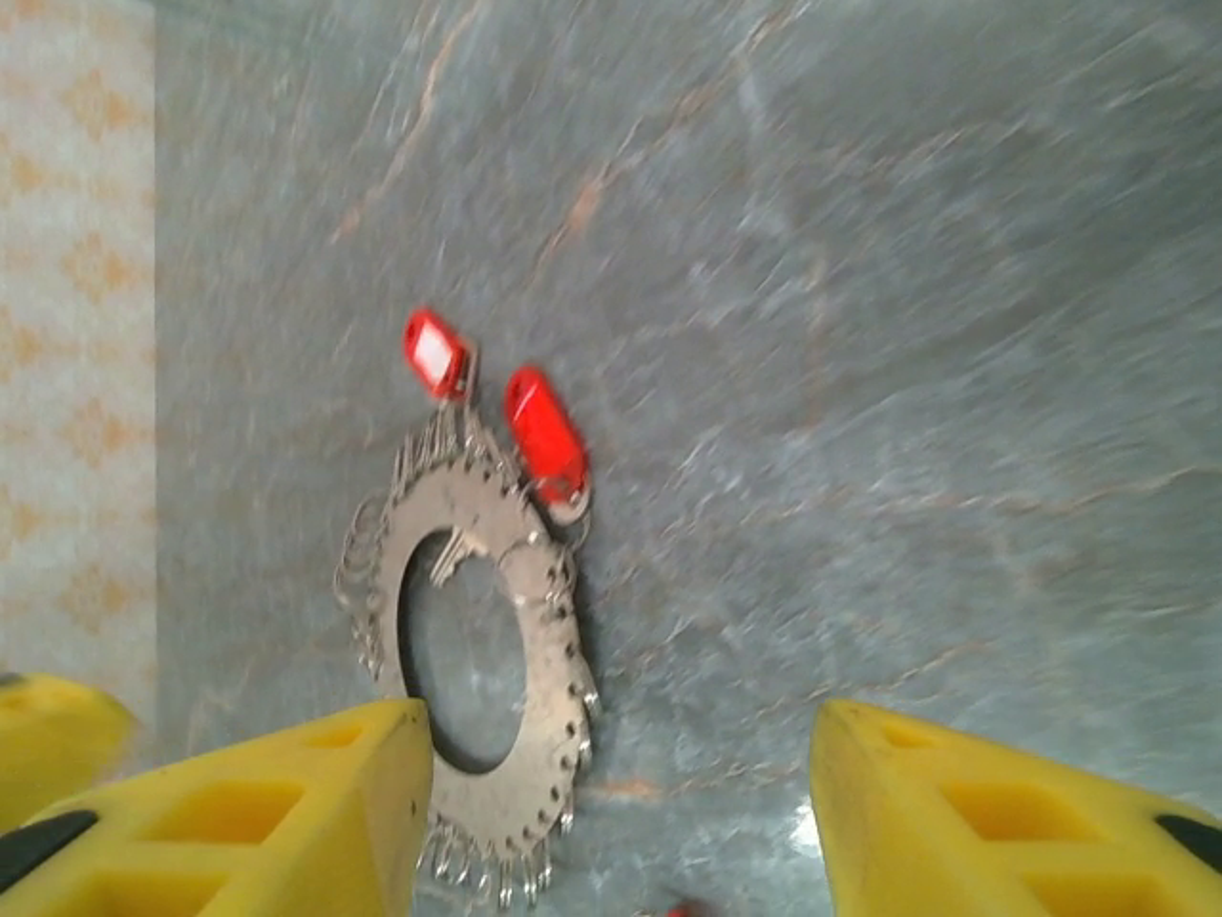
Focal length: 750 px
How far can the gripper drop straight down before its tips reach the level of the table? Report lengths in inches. 3 inches
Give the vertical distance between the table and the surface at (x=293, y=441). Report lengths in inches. 0 inches
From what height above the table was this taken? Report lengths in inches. 6 inches
